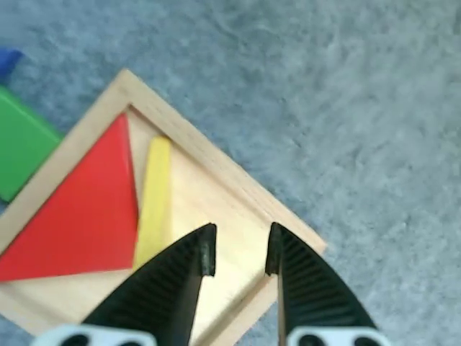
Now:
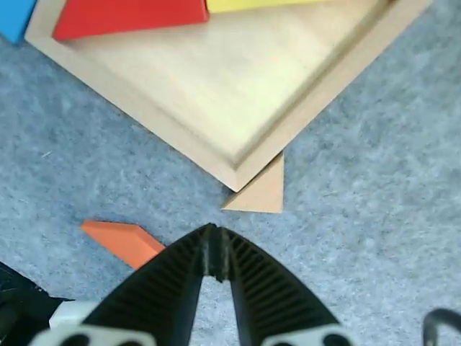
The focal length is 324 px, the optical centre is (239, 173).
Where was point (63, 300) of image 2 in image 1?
out of view
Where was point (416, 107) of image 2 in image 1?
hidden
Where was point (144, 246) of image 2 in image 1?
out of view
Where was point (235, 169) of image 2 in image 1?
out of view
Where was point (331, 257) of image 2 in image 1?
out of view
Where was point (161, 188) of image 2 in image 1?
out of view
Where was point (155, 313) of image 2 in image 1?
on the gripper
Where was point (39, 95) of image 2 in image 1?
out of view
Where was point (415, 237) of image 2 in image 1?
out of view
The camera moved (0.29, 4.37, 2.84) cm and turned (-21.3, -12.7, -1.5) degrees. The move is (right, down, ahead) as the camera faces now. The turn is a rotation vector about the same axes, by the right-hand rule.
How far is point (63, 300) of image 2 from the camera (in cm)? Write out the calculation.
In image 1: out of view, so can't triangulate
Depth: about 25.4 cm
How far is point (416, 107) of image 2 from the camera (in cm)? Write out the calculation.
In image 1: hidden, so can't triangulate
Depth: about 14.9 cm
